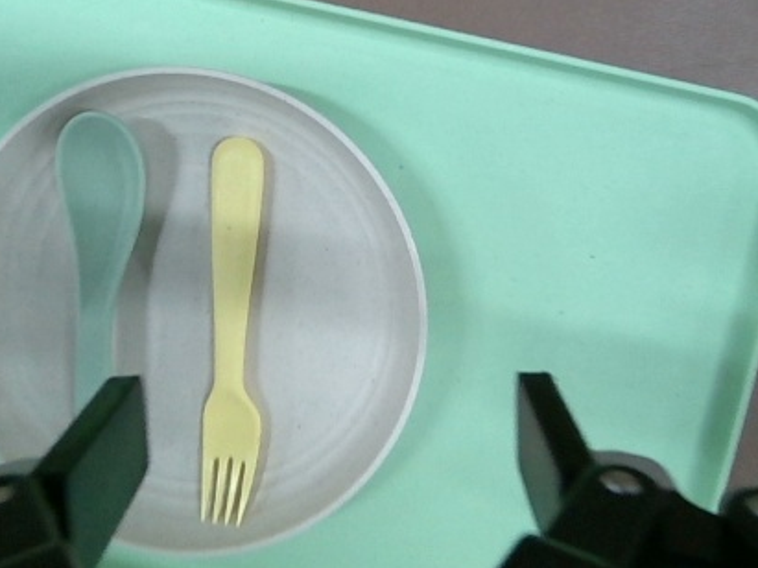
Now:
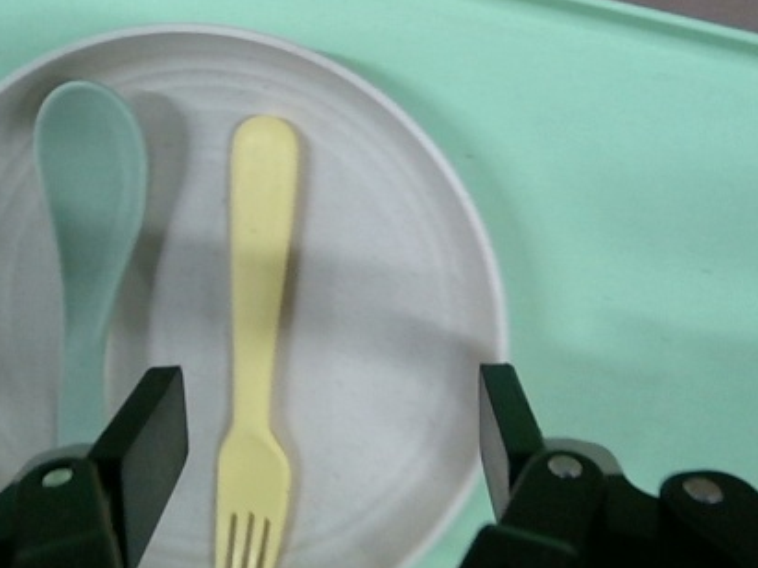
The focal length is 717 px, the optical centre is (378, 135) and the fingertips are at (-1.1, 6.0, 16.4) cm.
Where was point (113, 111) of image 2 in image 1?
[118, 135]
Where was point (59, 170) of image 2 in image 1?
[76, 182]
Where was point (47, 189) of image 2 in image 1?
[65, 197]
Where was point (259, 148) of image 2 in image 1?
[233, 163]
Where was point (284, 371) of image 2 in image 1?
[255, 341]
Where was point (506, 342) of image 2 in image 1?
[426, 316]
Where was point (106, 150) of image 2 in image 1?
[112, 166]
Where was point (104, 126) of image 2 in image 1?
[111, 147]
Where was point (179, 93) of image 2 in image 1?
[170, 119]
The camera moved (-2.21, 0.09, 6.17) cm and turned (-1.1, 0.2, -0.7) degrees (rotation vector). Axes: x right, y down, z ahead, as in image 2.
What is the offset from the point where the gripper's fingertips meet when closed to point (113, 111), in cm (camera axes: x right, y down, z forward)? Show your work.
In image 1: (118, 135)
Lens distortion: small
With the camera's turn undone = (118, 135) rotated by (1.1, -0.2, 0.7) degrees = (115, 118)
Disparity in y = 118 - 111 = 7 px, too small to triangulate
Estimated depth ≈ 23.4 cm
Right of the camera = (x - centre x) × depth / focal length = (113 - 378) × 23.4 / 717 = -8.6 cm
Down from the camera = (y - centre y) × depth / focal length = (111 - 135) × 23.4 / 717 = -0.8 cm
From the fingertips = (right, down, depth) - fingertips = (-8.6, -0.8, 23.4) - (-1.1, 6.0, 16.4) = (-7.5, -6.8, 7.0) cm
Between the fingers? no
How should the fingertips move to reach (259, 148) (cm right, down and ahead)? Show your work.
In image 1: (233, 163)
Lens distortion: small
With the camera's turn undone = (233, 163) rotated by (1.1, -0.2, 0.7) degrees = (230, 147)
Disparity in x = 230 - 259 = -29 px
Pixels from centre = 230 - 378 = -148 px
Depth = (focal length × move right - pixels from centre × move ahead) / disparity = (717 × (-2.21) - (-148) × 6.17) / (-29) = (-1584.57 - (-913.16)) / (-29) = -671.41 / (-29) = 23.2 cm
Right of the camera = (x - centre x) × depth / focal length = (259 - 378) × 23.2 / 717 = -3.9 cm
Down from the camera = (y - centre y) × depth / focal length = (148 - 135) × 23.2 / 717 = 0.4 cm
From the fingertips = (right, down, depth) - fingertips = (-3.9, 0.4, 23.2) - (-1.1, 6.0, 16.4) = (-2.8, -5.6, 6.8) cm
Between the fingers? no
